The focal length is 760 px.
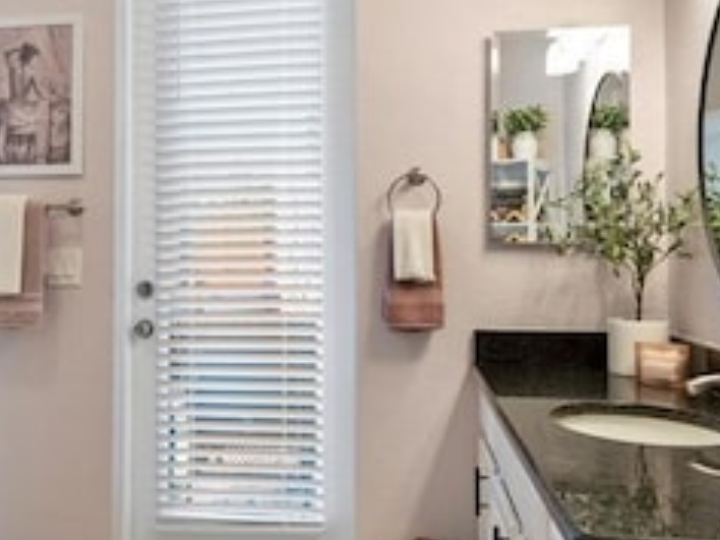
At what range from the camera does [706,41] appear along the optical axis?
2.14 m

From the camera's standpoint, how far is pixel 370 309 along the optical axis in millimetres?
2514

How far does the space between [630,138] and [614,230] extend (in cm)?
33

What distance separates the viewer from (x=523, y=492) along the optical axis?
1.51 meters

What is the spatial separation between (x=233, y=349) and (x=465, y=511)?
0.91 metres

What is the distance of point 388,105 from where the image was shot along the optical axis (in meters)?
2.49

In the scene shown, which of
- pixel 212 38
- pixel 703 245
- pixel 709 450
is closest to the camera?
pixel 709 450

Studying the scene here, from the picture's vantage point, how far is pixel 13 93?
2.51m

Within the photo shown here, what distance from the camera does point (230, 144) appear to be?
2608mm

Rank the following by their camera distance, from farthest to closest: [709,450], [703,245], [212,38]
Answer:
[212,38], [703,245], [709,450]

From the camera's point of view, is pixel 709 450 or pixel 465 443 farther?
pixel 465 443

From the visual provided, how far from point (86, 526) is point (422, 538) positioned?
1.12 m

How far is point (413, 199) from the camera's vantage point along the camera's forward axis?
2.50 metres

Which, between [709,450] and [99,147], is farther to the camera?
[99,147]

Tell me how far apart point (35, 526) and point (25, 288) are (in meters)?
0.83

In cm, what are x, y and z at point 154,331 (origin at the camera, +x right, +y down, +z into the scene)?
(-75, 21, 265)

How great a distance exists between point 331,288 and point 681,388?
1.09m

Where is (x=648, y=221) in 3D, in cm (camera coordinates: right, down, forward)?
(80, -15, 235)

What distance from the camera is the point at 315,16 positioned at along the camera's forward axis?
2581 millimetres

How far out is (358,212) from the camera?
251 cm

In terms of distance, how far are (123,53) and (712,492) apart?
2160 mm

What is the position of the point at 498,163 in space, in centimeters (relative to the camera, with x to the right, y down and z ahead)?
(41, -34, 247)
